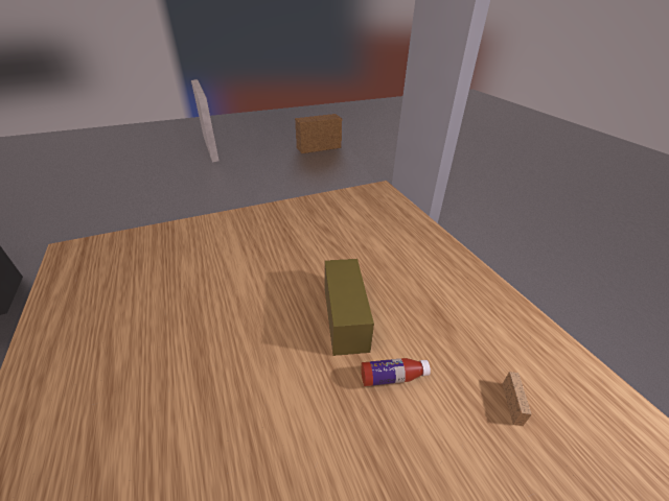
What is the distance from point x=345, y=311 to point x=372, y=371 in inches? 5.0
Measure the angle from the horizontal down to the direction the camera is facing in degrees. 38
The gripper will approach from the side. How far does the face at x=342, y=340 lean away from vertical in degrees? 0
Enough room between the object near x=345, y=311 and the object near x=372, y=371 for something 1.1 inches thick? Yes
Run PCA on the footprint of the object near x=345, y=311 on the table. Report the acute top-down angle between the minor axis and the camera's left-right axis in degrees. 7
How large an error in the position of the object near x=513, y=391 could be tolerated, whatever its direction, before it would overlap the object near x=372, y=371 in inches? 5.8
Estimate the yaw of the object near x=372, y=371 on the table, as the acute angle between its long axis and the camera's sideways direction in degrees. 7
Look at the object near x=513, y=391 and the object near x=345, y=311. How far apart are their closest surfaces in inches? 10.5
